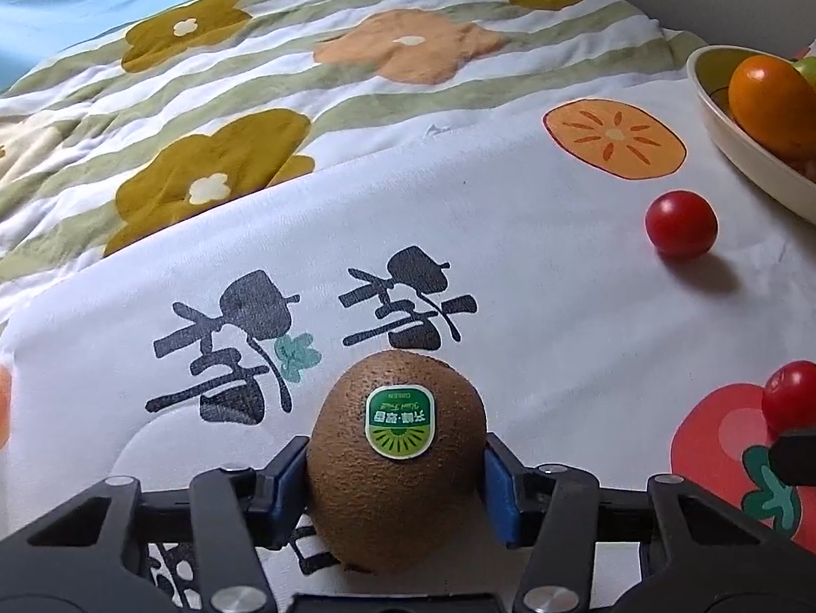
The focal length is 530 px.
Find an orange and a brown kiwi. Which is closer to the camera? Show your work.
Orange: at (777, 106), depth ≈ 19.2 cm
Brown kiwi: at (382, 513), depth ≈ 12.3 cm
Comparison: 12.3 < 19.2
Closer to the camera: brown kiwi
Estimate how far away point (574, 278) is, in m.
0.212
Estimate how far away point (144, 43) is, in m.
0.843
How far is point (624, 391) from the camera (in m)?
0.179
